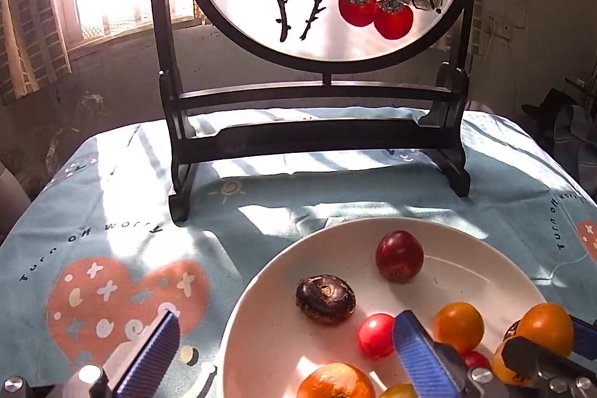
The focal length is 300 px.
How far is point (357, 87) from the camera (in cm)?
30.7
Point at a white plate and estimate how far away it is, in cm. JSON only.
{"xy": [273, 347], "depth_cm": 19.6}
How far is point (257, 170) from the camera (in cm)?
37.0
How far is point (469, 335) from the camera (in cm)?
16.7
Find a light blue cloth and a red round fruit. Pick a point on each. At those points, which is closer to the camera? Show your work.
Light blue cloth: pixel (104, 210), depth ≈ 31.4 cm
Red round fruit: pixel (397, 254), depth ≈ 22.0 cm
Depths: 22.0 < 31.4
Answer: red round fruit
